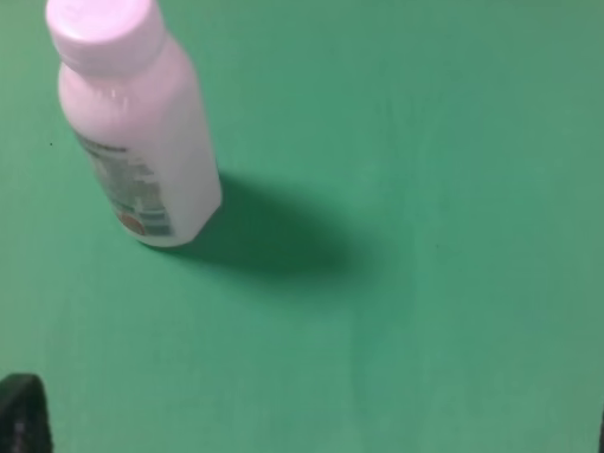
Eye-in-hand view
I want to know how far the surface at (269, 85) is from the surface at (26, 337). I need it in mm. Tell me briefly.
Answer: I'd say 197 mm.
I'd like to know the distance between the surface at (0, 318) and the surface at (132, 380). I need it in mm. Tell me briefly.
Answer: ~77 mm
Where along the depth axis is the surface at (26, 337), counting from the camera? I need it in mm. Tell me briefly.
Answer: Around 361 mm.
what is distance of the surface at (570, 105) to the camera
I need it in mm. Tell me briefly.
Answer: 423 mm from the camera.
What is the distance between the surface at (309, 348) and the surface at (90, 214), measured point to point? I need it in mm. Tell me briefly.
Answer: Just about 141 mm.
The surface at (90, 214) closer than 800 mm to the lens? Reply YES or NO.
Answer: YES
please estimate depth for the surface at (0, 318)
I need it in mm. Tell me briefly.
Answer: That's 366 mm.
